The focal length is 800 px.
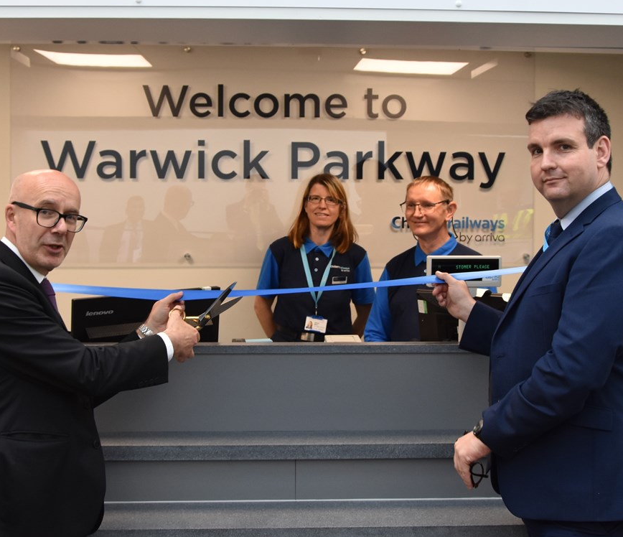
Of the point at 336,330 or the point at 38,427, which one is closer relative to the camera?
the point at 38,427

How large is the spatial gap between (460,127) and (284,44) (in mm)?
2701

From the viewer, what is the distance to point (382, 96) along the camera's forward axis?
5.28 metres

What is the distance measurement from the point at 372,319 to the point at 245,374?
1.31m

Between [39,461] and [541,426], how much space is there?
1.22 metres

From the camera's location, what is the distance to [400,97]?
529 cm

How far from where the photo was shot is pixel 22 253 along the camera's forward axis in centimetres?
211

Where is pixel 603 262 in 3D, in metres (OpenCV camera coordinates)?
(0.66, -0.01, 1.83)

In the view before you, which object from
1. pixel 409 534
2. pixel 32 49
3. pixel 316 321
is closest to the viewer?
pixel 409 534

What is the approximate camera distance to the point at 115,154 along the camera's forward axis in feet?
16.9

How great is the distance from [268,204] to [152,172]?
30.9 inches

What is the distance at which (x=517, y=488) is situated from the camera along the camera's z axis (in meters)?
2.02

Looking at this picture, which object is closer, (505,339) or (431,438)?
(505,339)

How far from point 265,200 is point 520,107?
182cm

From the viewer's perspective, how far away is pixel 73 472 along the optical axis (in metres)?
2.07

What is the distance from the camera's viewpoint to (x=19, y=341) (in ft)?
6.42

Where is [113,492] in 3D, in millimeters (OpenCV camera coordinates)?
(-632, 711, 2567)

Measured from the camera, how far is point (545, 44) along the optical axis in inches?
116

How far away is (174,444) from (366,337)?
1383 mm

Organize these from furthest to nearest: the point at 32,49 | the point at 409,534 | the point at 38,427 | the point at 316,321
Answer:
the point at 32,49
the point at 316,321
the point at 409,534
the point at 38,427

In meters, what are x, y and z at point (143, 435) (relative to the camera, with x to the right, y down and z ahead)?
(-0.55, 0.55, 2.64)

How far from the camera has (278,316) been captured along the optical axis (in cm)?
446

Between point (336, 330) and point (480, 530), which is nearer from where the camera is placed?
point (480, 530)
